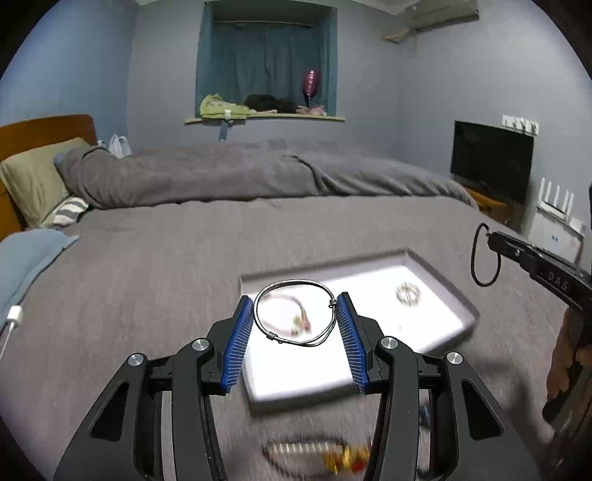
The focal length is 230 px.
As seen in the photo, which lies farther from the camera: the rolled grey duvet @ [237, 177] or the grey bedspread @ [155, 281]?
the rolled grey duvet

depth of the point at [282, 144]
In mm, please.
1179 millimeters

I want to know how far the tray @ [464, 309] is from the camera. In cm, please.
24.6 centimeters

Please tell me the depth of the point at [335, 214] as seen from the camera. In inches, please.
24.1 inches

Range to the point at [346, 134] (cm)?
219.8 centimeters

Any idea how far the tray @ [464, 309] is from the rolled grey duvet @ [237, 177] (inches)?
27.9 inches

